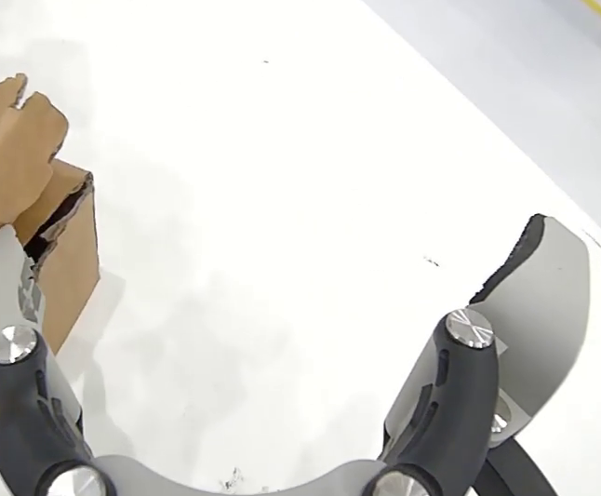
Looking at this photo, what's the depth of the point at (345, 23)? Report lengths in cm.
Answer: about 36.4cm
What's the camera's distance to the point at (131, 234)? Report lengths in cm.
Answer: about 22.9cm
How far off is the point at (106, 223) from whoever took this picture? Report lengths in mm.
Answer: about 227mm
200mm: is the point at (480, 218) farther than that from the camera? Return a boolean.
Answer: true
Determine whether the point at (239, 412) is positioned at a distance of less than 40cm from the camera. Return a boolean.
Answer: true
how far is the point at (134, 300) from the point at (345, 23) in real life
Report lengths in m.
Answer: about 0.282m
